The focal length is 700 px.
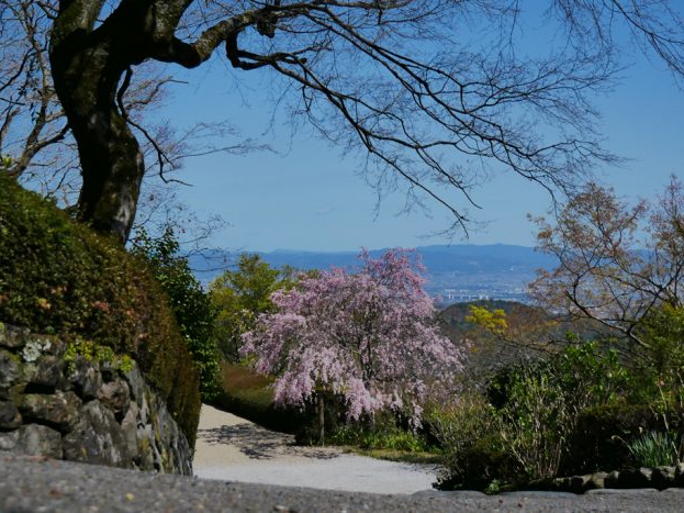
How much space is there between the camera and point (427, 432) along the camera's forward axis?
14949 millimetres

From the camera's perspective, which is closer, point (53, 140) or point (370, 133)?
point (370, 133)

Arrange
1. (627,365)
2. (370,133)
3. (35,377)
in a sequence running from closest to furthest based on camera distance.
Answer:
(35,377) → (370,133) → (627,365)

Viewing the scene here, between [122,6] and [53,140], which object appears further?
[53,140]

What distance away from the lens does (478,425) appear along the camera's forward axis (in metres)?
9.42

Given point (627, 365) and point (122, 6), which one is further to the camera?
point (627, 365)

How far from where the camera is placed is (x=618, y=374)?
8.41 metres

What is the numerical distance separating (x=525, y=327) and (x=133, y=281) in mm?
14741

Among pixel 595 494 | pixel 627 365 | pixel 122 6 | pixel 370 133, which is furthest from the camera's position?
pixel 627 365

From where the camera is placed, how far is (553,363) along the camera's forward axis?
35.6ft

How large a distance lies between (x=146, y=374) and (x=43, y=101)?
878 cm

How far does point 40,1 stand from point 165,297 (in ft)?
24.3

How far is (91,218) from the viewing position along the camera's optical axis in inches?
312

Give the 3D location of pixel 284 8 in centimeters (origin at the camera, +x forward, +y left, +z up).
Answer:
(881, 72, 314)

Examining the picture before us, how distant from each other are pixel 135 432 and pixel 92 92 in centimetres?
396

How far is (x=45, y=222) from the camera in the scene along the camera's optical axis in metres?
5.62

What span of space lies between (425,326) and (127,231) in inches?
362

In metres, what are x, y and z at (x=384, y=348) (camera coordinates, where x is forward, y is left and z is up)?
(15.50, -0.95, -2.05)

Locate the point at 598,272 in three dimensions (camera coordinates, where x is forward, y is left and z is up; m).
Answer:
(17.23, -6.36, -0.41)

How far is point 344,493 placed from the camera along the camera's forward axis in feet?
14.3

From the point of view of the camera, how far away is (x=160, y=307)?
7509 millimetres

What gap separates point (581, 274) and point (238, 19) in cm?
1119

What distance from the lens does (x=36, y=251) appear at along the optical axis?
552 centimetres
